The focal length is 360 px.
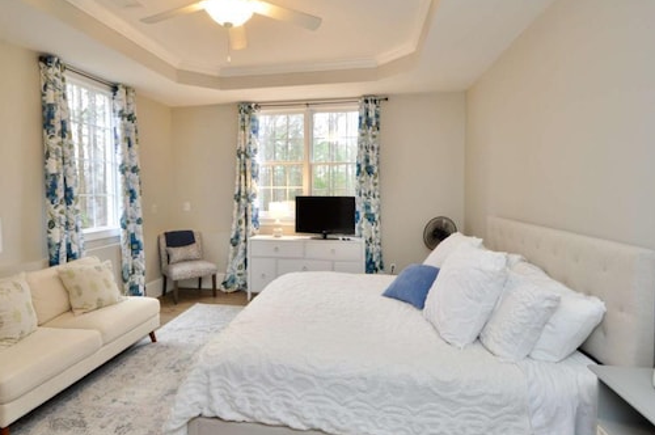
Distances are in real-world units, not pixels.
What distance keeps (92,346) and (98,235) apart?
5.83 feet

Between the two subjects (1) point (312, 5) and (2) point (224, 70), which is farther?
(2) point (224, 70)

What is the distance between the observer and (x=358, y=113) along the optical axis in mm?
4762

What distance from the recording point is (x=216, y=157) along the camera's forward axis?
5.04 m

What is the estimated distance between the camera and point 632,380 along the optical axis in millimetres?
1432

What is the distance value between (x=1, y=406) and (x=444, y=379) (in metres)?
2.34

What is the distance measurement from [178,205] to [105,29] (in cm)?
272

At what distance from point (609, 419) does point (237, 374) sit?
1600 mm

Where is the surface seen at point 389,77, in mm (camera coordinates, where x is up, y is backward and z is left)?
(1539, -3875, -675)

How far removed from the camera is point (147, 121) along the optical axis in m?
4.54

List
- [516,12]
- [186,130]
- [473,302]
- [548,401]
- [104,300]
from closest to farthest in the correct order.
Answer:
[548,401], [473,302], [516,12], [104,300], [186,130]

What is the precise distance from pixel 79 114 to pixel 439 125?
4.18 meters

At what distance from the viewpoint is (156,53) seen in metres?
3.55

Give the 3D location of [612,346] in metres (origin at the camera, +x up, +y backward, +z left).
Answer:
(-0.59, -1.72, -1.31)

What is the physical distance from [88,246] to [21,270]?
85 centimetres

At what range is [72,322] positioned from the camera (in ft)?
8.86

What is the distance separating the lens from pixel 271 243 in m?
4.58

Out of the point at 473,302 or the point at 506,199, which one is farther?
the point at 506,199

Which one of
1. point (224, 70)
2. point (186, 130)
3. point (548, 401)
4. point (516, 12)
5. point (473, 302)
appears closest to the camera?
point (548, 401)

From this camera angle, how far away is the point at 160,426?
2188 millimetres

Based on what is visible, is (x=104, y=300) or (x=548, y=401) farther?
(x=104, y=300)

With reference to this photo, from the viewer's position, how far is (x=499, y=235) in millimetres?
3118

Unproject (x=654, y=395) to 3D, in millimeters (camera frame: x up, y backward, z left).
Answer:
(-623, -1335, -1151)
